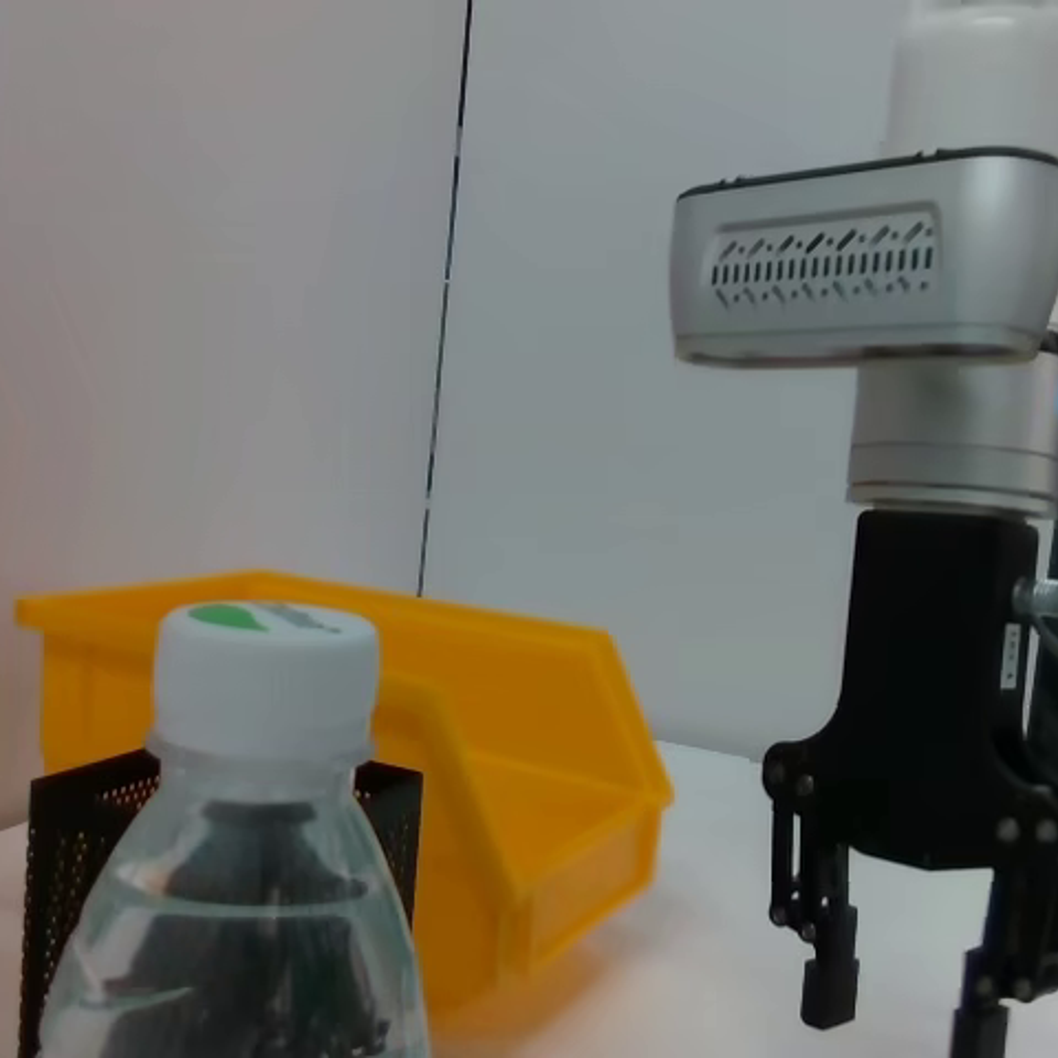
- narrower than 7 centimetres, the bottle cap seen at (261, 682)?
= Yes
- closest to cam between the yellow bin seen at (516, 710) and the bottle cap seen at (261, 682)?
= bottle cap
